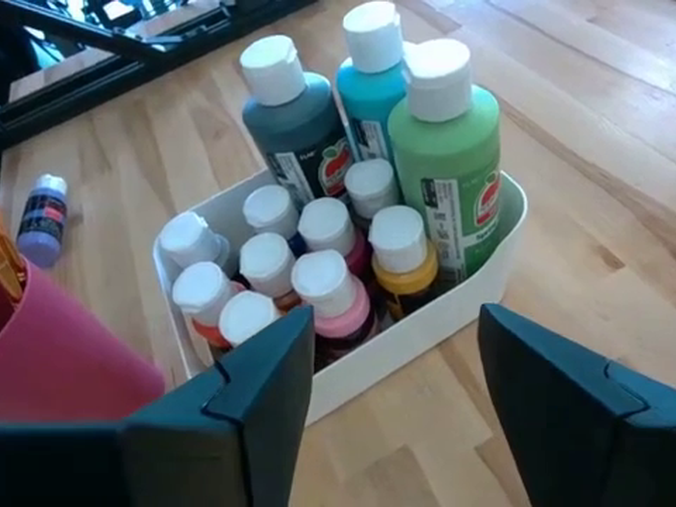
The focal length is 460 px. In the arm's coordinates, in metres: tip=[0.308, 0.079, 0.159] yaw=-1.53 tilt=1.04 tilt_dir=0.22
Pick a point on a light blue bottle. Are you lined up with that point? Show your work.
Light blue bottle: pixel (371, 76)
Where the gripper would land if it went straight down: (479, 475)
Offset right in the image ≈ -0.016 m
Offset up in the image ≈ 0.155 m
Image right, in the arm's axes = (cos(yaw), sin(yaw)) = (cos(-1.53), sin(-1.53)) = (0.041, -0.999)
Image up, in the arm's axes = (-sin(yaw), cos(yaw)) = (0.999, 0.041)
Move = offset right × image right + offset up × image up = -0.016 × (0.041, -0.999) + 0.155 × (0.999, 0.041) = (0.154, 0.022) m
Goal = tip + move = (0.308, 0.079) + (0.154, 0.022) = (0.462, 0.101) m
Length of the move = √(0.154² + 0.022²) = 0.156 m
Lined up (within 0.02 m)? 0.156 ≥ 0.02, so no
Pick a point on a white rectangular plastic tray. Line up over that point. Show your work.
White rectangular plastic tray: pixel (427, 328)
Where the gripper would land if it went straight down: (479, 475)
Offset right in the image ≈ -0.016 m
Offset up in the image ≈ 0.073 m
Image right, in the arm's axes = (cos(yaw), sin(yaw)) = (cos(-1.53), sin(-1.53)) = (0.041, -0.999)
Image up, in the arm's axes = (-sin(yaw), cos(yaw)) = (0.999, 0.041)
Move = offset right × image right + offset up × image up = -0.016 × (0.041, -0.999) + 0.073 × (0.999, 0.041) = (0.072, 0.019) m
Goal = tip + move = (0.308, 0.079) + (0.072, 0.019) = (0.380, 0.098) m
Length of the move = √(0.072² + 0.019²) = 0.074 m
Lined up to begin with (within 0.02 m)? 0.074 ≥ 0.02, so no
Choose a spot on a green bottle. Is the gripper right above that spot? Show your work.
Green bottle: pixel (442, 121)
Where the gripper would land if it went straight down: (479, 475)
Offset right in the image ≈ 0.014 m (measured in the arm's xy plane; from this camera angle, the point appears left of the landing spot)
Offset up in the image ≈ 0.109 m
Image right, in the arm's axes = (cos(yaw), sin(yaw)) = (cos(-1.53), sin(-1.53)) = (0.041, -0.999)
Image up, in the arm's axes = (-sin(yaw), cos(yaw)) = (0.999, 0.041)
Move = offset right × image right + offset up × image up = 0.014 × (0.041, -0.999) + 0.109 × (0.999, 0.041) = (0.109, -0.010) m
Goal = tip + move = (0.308, 0.079) + (0.109, -0.010) = (0.417, 0.069) m
Length of the move = √(0.109² + (-0.010)²) = 0.109 m
Lined up (within 0.02 m)? 0.109 ≥ 0.02, so no
